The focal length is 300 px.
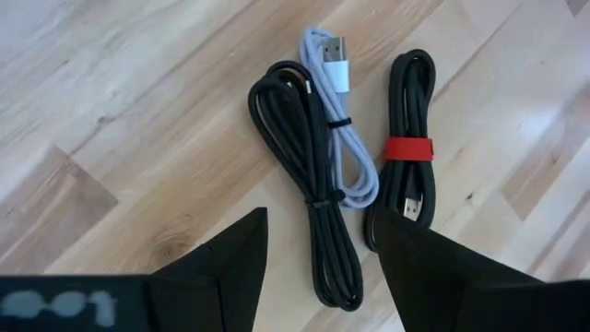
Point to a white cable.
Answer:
(343, 138)

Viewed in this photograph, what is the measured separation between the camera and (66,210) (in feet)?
0.48

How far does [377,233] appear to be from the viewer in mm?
101

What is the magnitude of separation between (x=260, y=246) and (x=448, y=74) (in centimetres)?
19.7

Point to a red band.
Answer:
[407,149]

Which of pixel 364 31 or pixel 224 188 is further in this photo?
pixel 364 31

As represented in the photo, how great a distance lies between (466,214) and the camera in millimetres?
225

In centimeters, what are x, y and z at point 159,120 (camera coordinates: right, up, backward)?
(-7.3, 2.6, -15.8)

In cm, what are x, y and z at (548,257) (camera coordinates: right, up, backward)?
(21.7, -7.7, -25.6)

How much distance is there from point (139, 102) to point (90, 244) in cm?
7.7

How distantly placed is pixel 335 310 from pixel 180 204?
0.12m

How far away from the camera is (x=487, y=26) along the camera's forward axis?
0.732ft

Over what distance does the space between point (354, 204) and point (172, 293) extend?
0.513 ft

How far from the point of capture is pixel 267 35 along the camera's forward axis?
0.17 meters

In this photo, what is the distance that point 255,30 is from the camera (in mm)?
171

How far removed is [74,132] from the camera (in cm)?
14.7

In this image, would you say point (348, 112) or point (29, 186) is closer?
point (29, 186)

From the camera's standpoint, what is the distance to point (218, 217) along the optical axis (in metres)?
0.17

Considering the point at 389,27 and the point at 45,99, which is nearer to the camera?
the point at 45,99
